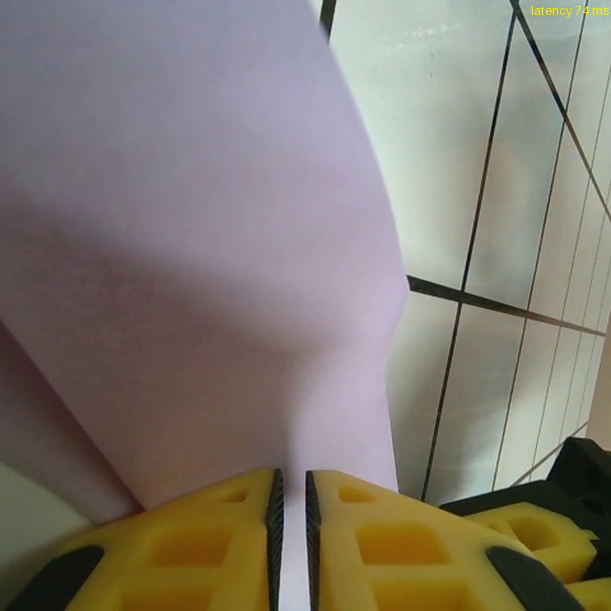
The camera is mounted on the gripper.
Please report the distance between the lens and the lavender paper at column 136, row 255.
The depth is 66 mm.
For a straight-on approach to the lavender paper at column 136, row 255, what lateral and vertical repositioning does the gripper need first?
21 mm left and 49 mm up in the tool frame.
